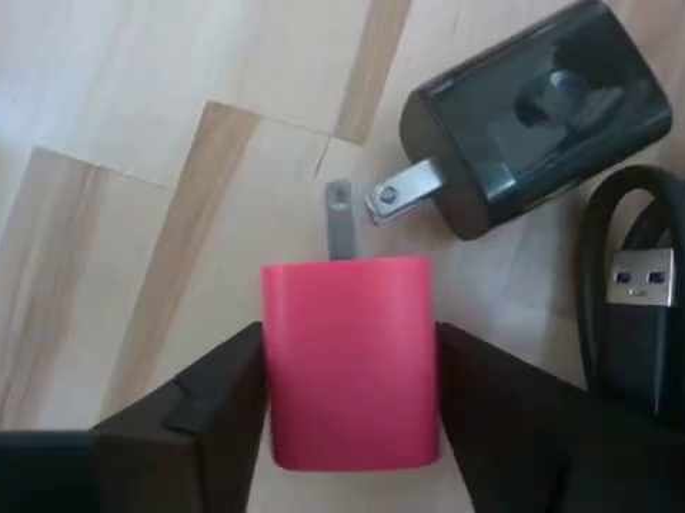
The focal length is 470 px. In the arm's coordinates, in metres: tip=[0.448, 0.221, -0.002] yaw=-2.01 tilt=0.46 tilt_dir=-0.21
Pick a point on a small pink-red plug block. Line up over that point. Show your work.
Small pink-red plug block: pixel (347, 362)
Where the gripper would land: (350, 338)
Offset right in the image ~ 0.000 m
Offset up in the image ~ -0.002 m
Image right, in the arm's axes = (cos(yaw), sin(yaw)) = (cos(-2.01), sin(-2.01)) = (-0.425, -0.905)
Image up, in the arm's axes = (-sin(yaw), cos(yaw)) = (0.905, -0.425)
Move = offset right * image right + offset up * image up = 0.000 * (-0.425, -0.905) + (-0.002) * (0.905, -0.425) = (-0.002, 0.001) m
Target = tip + move = (0.448, 0.221) + (-0.002, 0.001) = (0.446, 0.222) m
Distance to move = sqrt((-0.002)**2 + 0.001**2) = 0.002 m
Lined up before the move (within 0.02 m)? 0.002 < 0.02, so yes
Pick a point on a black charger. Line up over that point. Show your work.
Black charger: pixel (534, 121)
Where the gripper would land: (350, 338)
Offset right in the image ~ 0.034 m
Offset up in the image ~ 0.041 m
Image right, in the arm's axes = (cos(yaw), sin(yaw)) = (cos(-2.01), sin(-2.01)) = (-0.425, -0.905)
Image up, in the arm's axes = (-sin(yaw), cos(yaw)) = (0.905, -0.425)
Move = offset right * image right + offset up * image up = 0.034 * (-0.425, -0.905) + 0.041 * (0.905, -0.425) = (0.023, -0.048) m
Target = tip + move = (0.448, 0.221) + (0.023, -0.048) = (0.471, 0.173) m
Distance to move = sqrt(0.023**2 + (-0.048)**2) = 0.053 m
Lined up before the move (within 0.02 m)? 0.053 >= 0.02, so no
